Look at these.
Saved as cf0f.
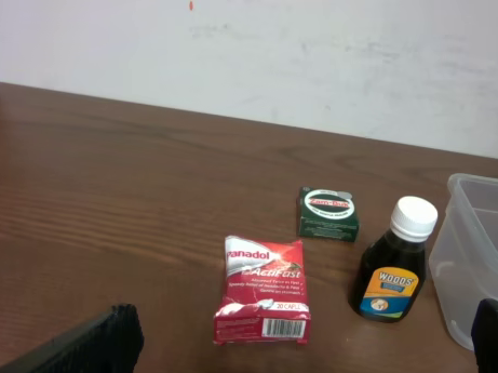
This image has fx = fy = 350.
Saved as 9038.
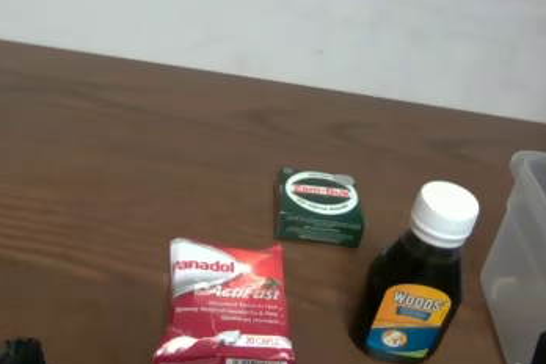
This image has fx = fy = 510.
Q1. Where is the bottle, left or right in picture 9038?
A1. right

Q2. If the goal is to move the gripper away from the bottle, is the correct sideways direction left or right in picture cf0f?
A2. left

